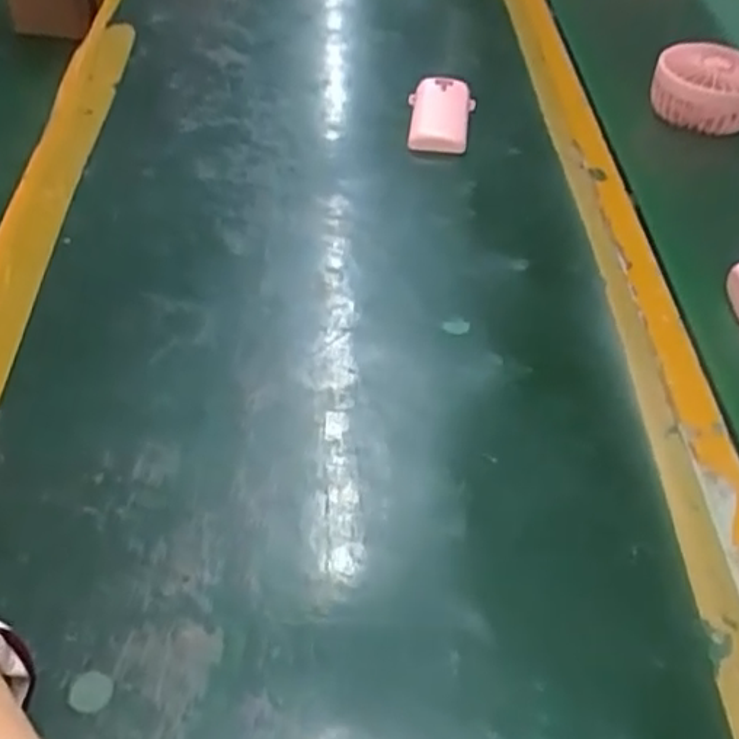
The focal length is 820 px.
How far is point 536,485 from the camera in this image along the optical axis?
414 mm

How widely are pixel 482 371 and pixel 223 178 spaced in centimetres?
25.3

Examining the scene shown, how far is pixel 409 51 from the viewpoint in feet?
2.469

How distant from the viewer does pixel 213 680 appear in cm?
33.6

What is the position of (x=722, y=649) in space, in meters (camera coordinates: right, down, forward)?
(0.152, 0.121, 0.355)

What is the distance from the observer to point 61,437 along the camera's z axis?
431mm

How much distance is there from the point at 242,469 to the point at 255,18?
506 mm

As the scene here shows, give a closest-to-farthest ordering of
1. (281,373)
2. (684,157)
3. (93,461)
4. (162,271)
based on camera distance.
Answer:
(93,461), (281,373), (162,271), (684,157)

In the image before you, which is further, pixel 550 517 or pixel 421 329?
pixel 421 329

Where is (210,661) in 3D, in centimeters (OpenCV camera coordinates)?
(-6.6, 12.1, 34.2)

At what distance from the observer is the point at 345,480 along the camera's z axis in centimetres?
41.4

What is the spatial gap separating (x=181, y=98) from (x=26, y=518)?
0.440m

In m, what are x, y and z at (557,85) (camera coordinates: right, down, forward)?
(0.178, -0.269, 0.780)

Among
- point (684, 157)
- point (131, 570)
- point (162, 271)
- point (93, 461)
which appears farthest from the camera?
point (684, 157)

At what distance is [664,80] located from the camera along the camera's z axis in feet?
2.203

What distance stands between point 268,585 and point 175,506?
0.209 feet

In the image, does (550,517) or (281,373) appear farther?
(281,373)

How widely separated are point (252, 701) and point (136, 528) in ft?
0.342

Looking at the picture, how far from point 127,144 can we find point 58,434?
29.7cm

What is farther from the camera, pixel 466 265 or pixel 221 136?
pixel 221 136

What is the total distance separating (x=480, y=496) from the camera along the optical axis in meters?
0.410

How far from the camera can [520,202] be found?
0.590 m

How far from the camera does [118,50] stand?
0.732 meters
